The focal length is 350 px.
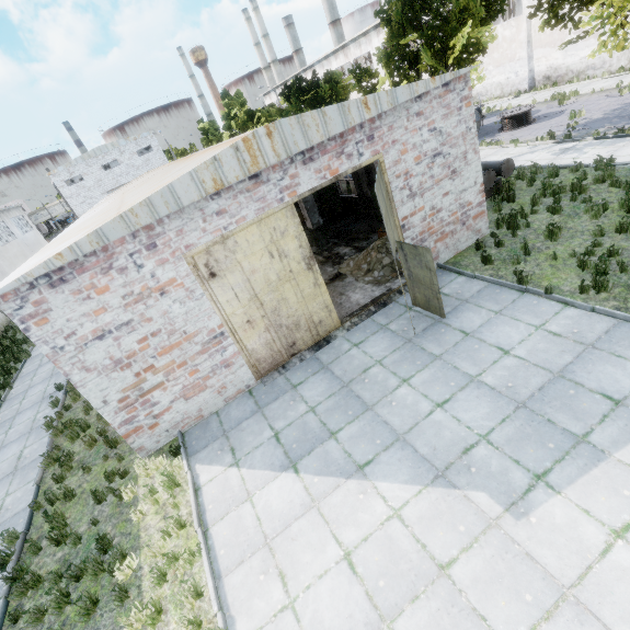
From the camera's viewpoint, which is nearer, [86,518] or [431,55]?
[86,518]

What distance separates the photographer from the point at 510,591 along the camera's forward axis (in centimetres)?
460

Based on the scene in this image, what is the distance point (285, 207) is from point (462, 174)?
5947 mm

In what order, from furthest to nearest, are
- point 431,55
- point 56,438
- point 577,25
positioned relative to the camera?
point 431,55 → point 56,438 → point 577,25

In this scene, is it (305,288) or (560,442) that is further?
(305,288)

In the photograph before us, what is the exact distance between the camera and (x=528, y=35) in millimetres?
26075

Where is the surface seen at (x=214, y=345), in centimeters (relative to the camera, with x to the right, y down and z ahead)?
(-254, 76, 879)

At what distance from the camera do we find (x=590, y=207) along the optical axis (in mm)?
10755

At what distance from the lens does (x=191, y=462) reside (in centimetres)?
823

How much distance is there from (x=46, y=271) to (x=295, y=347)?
5954mm

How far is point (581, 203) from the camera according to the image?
11.5m

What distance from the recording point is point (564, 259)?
9.51 meters

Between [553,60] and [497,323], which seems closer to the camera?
[497,323]

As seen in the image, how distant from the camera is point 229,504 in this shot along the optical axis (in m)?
6.99

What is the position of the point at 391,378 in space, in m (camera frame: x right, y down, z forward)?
(1.76, 1.45, 8.20)

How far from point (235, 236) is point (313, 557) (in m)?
6.43

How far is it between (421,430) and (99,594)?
6.58 metres

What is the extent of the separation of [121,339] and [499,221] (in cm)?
1192

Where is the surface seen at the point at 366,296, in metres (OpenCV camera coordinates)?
(1.65, -0.62, 11.31)

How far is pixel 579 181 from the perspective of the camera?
1195cm

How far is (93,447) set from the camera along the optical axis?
10017 millimetres

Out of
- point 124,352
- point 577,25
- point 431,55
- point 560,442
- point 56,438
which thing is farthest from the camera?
point 431,55

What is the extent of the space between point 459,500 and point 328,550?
2.21 meters
